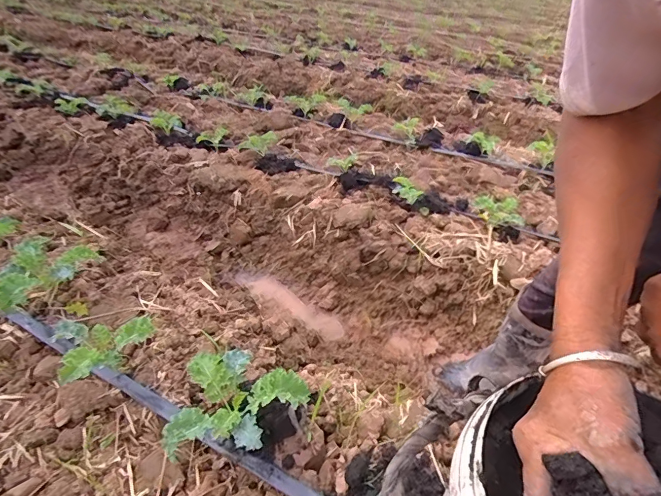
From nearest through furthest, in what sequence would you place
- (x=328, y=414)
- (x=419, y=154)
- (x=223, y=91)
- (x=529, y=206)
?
(x=328, y=414)
(x=529, y=206)
(x=419, y=154)
(x=223, y=91)

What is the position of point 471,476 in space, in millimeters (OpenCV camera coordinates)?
(108, 175, 306)

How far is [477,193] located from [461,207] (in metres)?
0.182

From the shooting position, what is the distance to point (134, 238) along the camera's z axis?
4.080ft

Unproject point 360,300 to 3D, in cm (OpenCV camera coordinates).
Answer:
(8.1, 14.2, 106.6)

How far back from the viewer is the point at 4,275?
678 mm

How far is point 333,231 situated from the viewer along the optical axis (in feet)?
3.617

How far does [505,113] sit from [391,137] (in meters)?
0.804

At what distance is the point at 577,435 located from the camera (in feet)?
0.811

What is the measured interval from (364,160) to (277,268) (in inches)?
21.64

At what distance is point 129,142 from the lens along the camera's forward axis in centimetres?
154.1

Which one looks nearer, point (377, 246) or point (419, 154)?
point (377, 246)

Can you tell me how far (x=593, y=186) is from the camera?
30.7cm

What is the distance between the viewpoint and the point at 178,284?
0.852 meters

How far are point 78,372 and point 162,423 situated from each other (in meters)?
0.139

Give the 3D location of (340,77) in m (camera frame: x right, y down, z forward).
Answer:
(0.061, -1.003, 2.354)

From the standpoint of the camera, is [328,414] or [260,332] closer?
[328,414]

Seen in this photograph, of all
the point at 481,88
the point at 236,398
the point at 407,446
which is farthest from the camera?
the point at 481,88

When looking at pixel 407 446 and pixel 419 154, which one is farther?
pixel 419 154

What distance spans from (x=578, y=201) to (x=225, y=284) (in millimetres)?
945

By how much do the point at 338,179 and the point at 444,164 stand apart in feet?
1.427

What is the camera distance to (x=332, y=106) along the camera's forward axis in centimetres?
177.4

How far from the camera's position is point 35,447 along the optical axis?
22.34 inches
